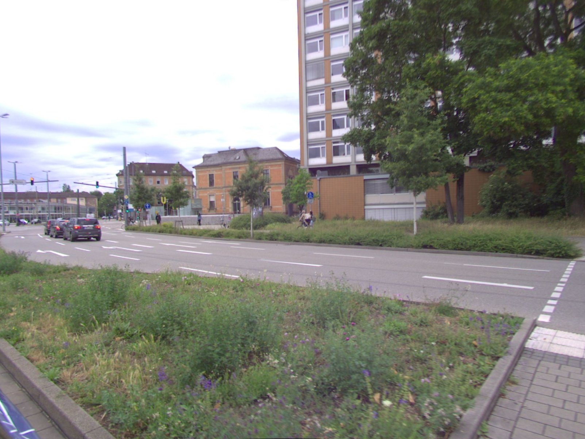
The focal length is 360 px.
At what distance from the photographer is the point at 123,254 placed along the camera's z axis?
55.7 feet

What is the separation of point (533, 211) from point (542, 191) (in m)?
2.94

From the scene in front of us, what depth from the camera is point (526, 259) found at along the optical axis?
1249cm

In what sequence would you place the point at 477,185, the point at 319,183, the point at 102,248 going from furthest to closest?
the point at 319,183
the point at 477,185
the point at 102,248

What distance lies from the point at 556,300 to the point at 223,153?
72.0 meters

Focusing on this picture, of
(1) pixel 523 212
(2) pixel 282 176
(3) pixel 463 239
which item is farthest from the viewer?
(2) pixel 282 176

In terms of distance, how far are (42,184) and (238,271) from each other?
42259 millimetres

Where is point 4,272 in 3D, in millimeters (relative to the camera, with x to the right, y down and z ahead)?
(-7653, 1371, 9576)

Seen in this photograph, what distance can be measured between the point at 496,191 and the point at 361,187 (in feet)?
38.9

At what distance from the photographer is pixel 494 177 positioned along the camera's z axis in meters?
30.9

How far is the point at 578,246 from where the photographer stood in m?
12.3

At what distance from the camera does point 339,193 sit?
1479 inches

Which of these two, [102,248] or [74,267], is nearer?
[74,267]

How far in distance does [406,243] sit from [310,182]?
62.3 ft

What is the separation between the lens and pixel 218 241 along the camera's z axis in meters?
25.8

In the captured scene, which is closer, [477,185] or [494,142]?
[494,142]

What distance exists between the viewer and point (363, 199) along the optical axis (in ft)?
120

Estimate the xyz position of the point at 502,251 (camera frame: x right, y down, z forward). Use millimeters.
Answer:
(7546, 1107, 13237)

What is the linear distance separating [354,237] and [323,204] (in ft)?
67.8

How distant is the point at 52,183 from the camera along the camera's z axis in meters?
42.9

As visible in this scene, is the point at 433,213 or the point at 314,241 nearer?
the point at 314,241

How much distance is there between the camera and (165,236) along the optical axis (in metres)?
33.2

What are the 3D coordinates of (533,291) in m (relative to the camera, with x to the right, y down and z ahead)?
(4.80, 1.38, 7.35)
